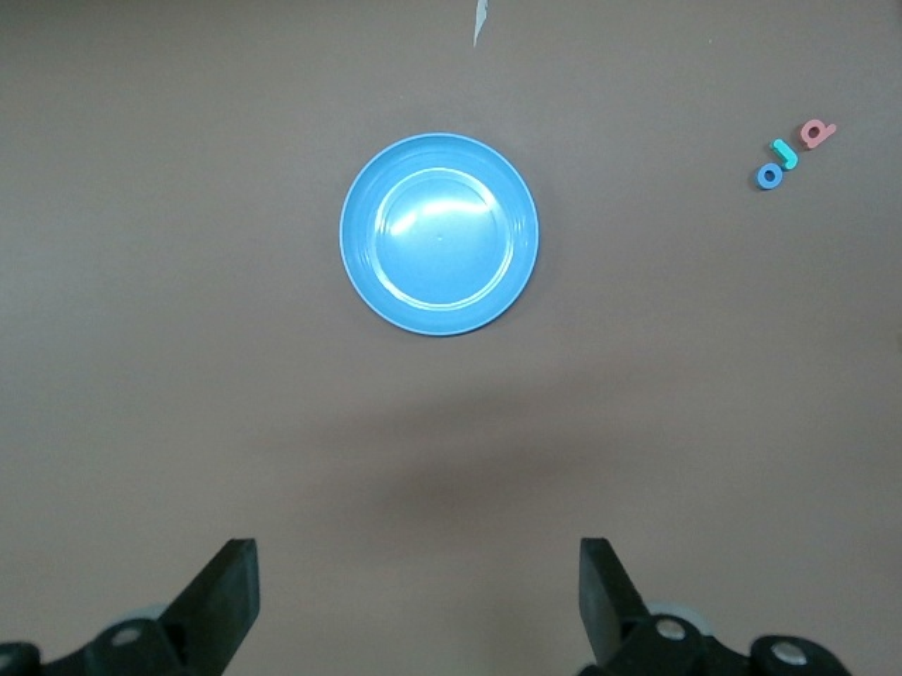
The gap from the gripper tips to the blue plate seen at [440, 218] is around 17.1 inches.
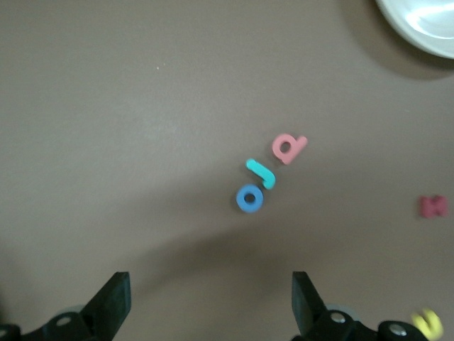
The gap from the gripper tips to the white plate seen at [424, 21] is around 12.5 inches.
